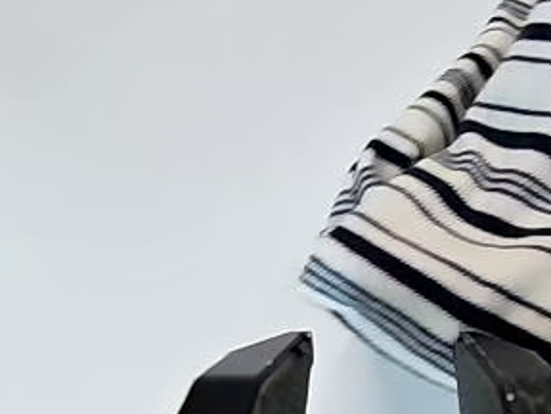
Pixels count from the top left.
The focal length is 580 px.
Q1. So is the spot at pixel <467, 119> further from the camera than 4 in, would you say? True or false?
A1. true

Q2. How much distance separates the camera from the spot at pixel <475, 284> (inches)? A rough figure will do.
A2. 4 in

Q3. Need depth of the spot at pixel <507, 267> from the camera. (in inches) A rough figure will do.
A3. 4 in

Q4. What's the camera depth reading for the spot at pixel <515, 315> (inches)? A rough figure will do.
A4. 4 in

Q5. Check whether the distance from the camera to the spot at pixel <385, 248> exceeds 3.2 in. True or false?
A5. true

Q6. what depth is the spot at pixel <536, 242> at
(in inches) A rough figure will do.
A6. 4 in

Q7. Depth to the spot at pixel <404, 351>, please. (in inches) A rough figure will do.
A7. 5 in

